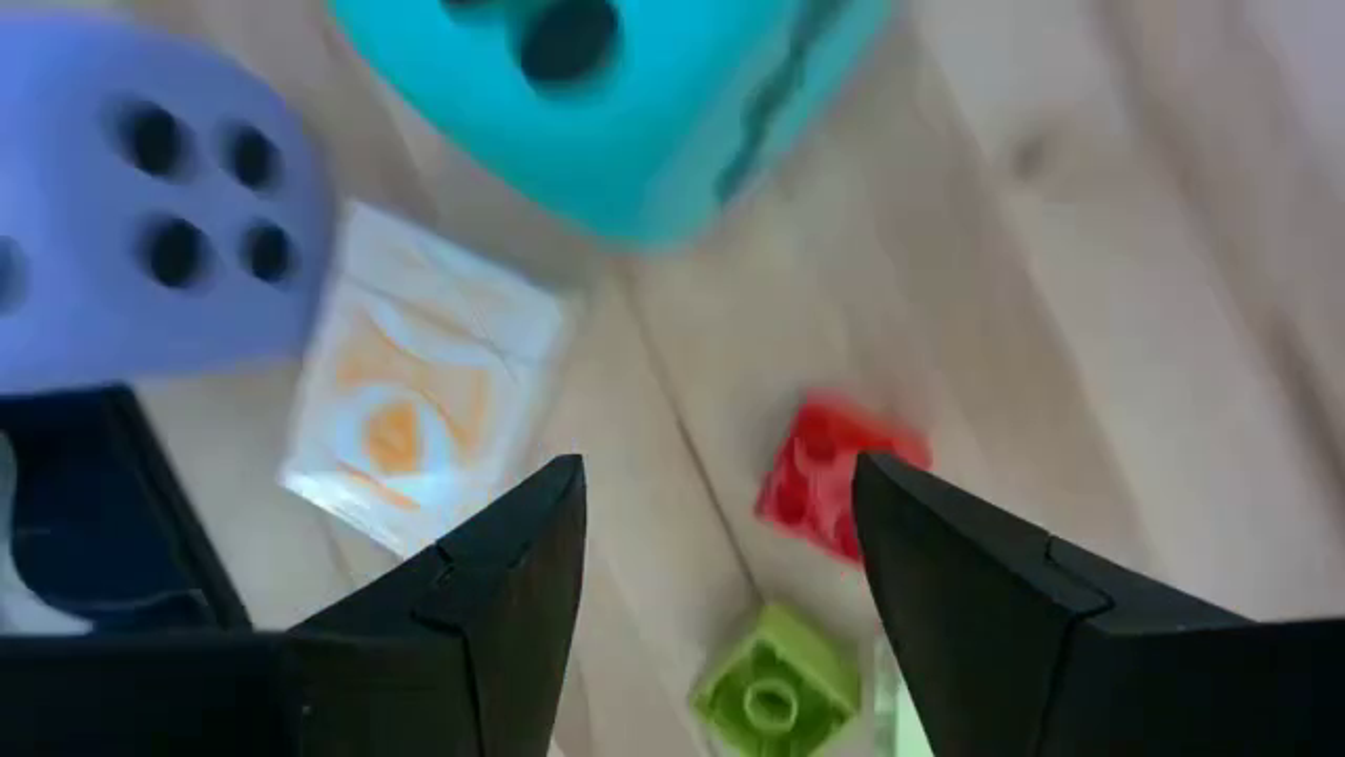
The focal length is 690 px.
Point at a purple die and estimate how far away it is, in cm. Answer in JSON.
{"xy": [146, 200], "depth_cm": 15.1}
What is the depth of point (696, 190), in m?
0.128
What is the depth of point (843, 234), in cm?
16.8
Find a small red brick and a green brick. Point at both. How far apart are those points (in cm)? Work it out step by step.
Small red brick: at (829, 474), depth ≈ 15.7 cm
Green brick: at (778, 684), depth ≈ 16.7 cm
Offset across the image ≈ 5.4 cm
Depth offset = 16.7 - 15.7 = 1.0 cm
Straight-line distance = sqrt(offset across the image^2 + depth offset^2) = sqrt(5.4^2 + 1.0^2) = 5.5 cm
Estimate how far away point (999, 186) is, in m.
0.157
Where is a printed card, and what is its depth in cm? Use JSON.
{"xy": [421, 390], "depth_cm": 18.7}
